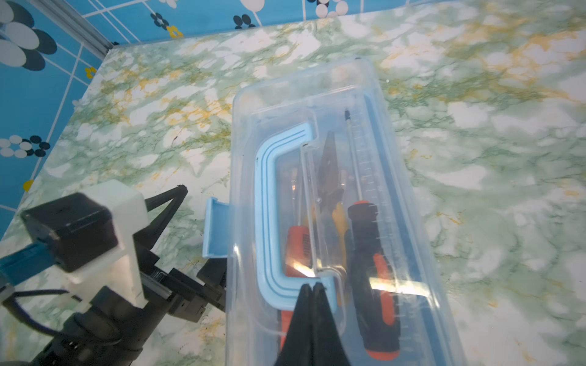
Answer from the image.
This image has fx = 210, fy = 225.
Question: Which one's further back, the surface at (x=66, y=30) or the surface at (x=465, y=16)?
Answer: surface at (x=66, y=30)

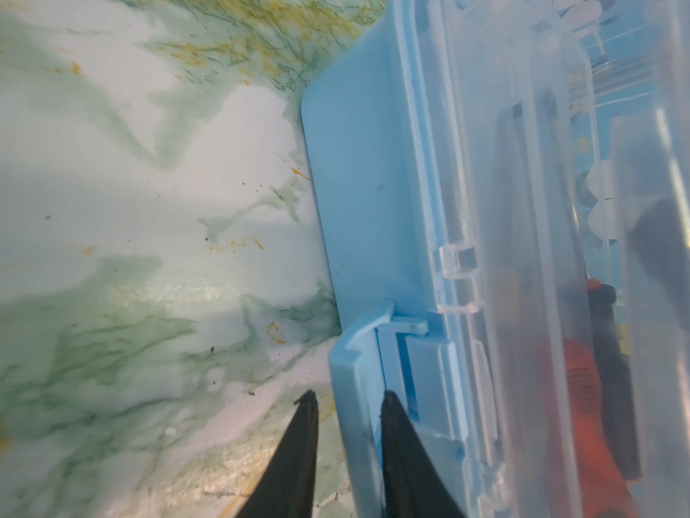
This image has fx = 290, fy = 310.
Question: Which one's further back, the surface at (x=363, y=390) or the surface at (x=215, y=296)?
Answer: surface at (x=215, y=296)

